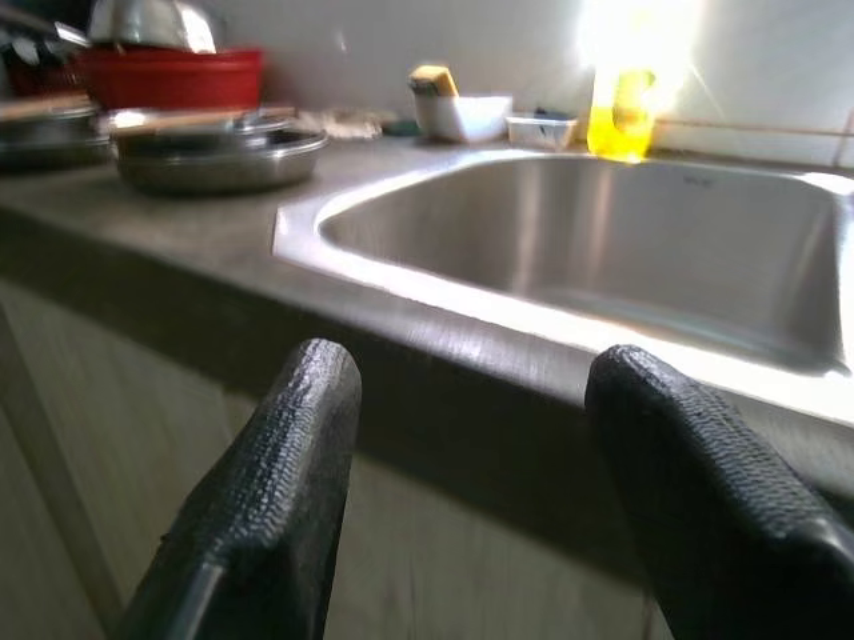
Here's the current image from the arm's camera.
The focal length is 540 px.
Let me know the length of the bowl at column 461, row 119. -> around 0.110 m
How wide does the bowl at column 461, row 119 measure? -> around 0.052 m
